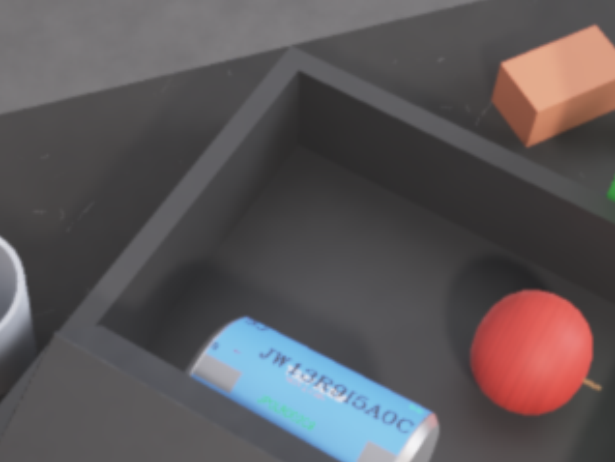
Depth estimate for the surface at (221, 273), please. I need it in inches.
The camera is 24.4 inches from the surface at (221, 273).
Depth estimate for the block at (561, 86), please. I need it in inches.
The camera is 25.9 inches from the block at (561, 86).
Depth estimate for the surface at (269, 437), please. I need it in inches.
The camera is 16.2 inches from the surface at (269, 437).
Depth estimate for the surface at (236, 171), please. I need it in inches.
The camera is 23.5 inches from the surface at (236, 171).
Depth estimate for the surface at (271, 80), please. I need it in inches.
The camera is 23.9 inches from the surface at (271, 80).
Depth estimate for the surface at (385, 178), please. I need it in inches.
The camera is 25.4 inches from the surface at (385, 178).
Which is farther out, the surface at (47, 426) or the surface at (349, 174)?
It's the surface at (349, 174).
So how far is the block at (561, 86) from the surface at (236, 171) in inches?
The distance is about 8.6 inches.
